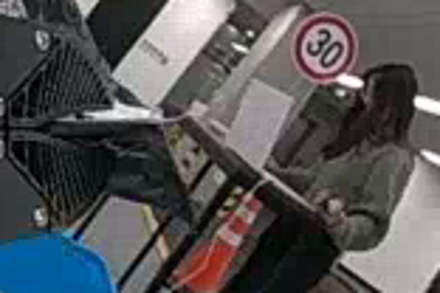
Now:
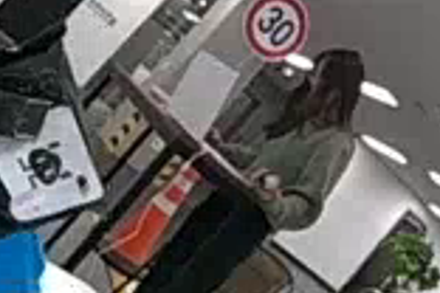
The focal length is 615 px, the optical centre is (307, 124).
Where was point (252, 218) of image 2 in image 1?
[318, 242]
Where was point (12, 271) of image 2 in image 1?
out of view
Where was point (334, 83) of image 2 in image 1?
[387, 99]
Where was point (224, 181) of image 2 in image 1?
[287, 208]
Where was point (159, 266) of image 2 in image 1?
out of view
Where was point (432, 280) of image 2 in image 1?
out of view
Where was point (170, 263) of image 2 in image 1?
out of view
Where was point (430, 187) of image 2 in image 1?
out of view
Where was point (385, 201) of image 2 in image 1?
out of view
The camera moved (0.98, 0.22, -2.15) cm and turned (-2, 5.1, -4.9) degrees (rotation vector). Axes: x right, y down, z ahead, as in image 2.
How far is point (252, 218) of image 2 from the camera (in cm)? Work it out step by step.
Match in image 1: (318, 242)
Lens distortion: small
With the camera's turn undone = (318, 242) rotated by (2, -5.1, 4.9) degrees = (254, 218)
Shift in x = 254 - 252 = 2 px, too small to triangulate
Estimated depth ≈ 199.2 cm
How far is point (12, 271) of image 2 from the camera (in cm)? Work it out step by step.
Match in image 1: out of view, so can't triangulate
Estimated depth ≈ 56.7 cm
